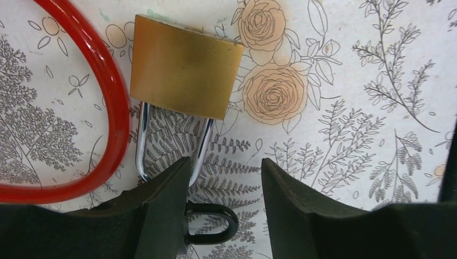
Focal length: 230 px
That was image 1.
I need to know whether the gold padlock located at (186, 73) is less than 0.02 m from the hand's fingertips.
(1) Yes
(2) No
2
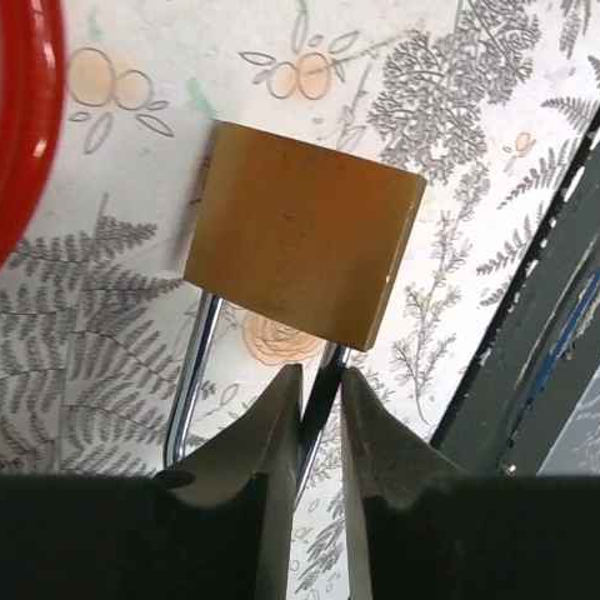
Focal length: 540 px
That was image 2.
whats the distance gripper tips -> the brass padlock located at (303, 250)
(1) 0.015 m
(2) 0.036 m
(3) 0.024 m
2
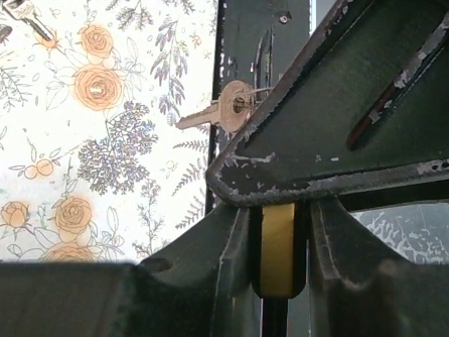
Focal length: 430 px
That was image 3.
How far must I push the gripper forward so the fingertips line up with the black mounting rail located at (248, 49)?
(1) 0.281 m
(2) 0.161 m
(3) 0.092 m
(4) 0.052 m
1
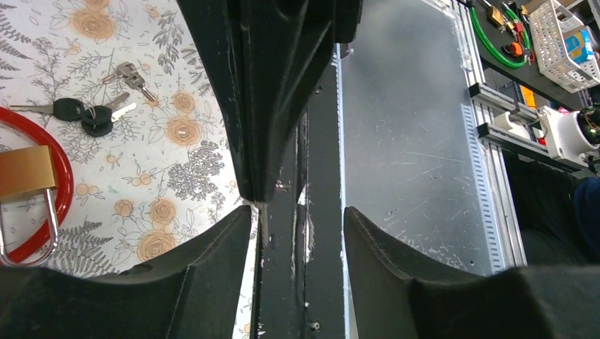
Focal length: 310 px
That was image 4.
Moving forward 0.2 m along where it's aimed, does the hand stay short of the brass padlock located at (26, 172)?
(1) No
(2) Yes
1
